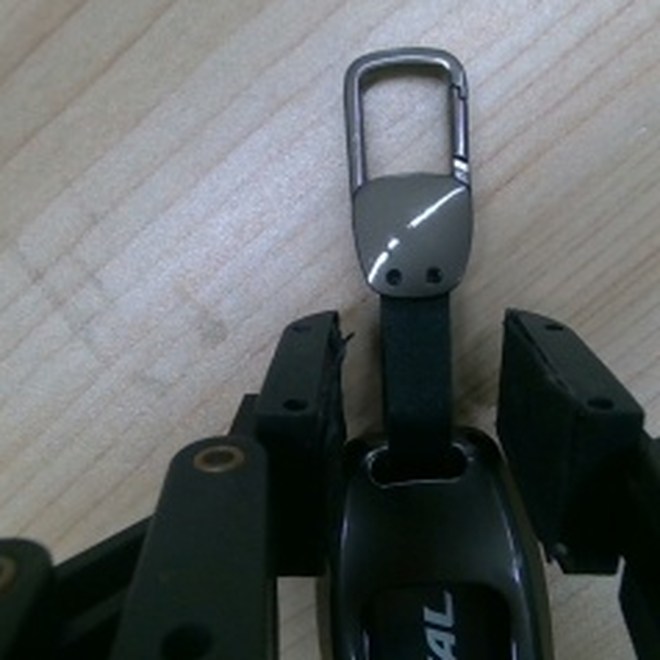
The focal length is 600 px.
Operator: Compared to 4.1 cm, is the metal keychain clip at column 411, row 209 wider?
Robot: No
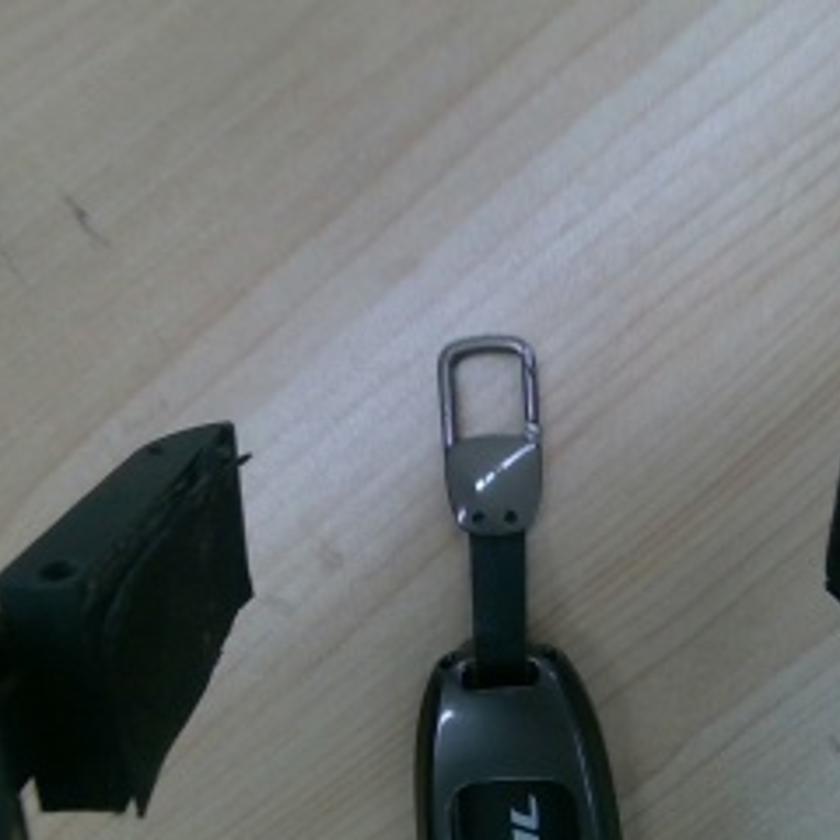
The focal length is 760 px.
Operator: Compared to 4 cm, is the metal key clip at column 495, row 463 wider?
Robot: No
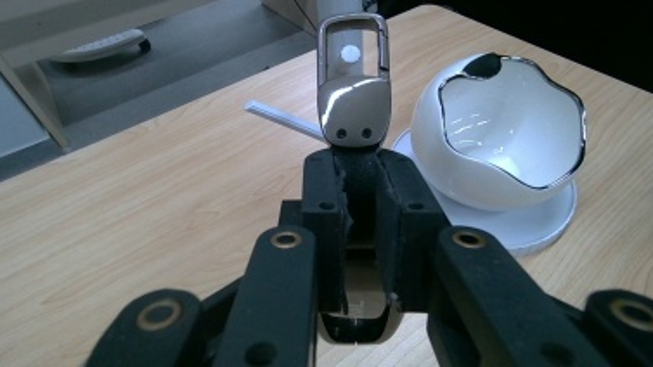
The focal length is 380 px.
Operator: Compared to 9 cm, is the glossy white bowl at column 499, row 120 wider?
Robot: Yes
